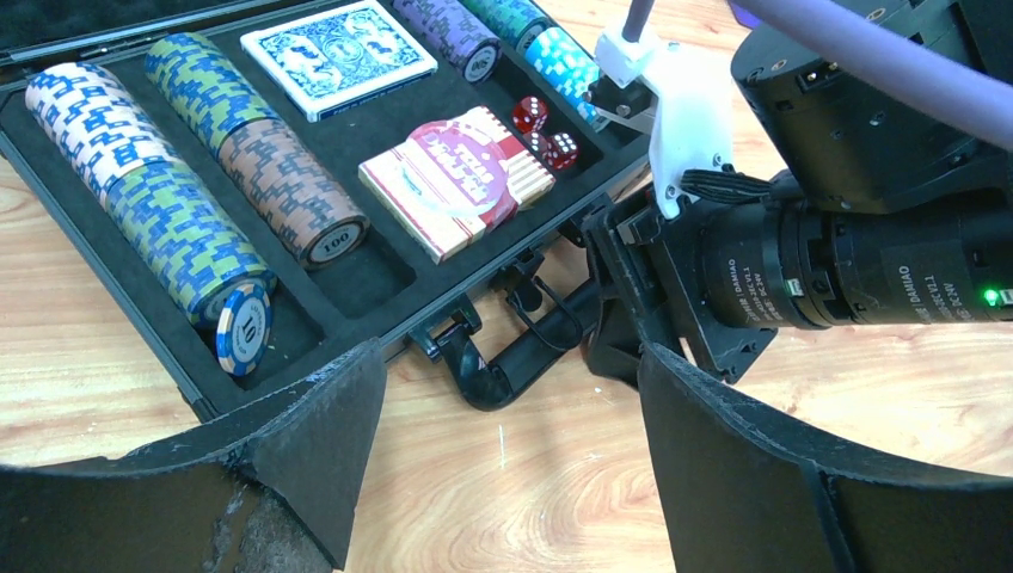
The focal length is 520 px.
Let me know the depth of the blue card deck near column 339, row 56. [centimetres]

30 cm

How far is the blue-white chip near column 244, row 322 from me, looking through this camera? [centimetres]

22 cm

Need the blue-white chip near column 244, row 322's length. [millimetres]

40 mm

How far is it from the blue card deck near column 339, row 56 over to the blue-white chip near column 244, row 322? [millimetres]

169 mm

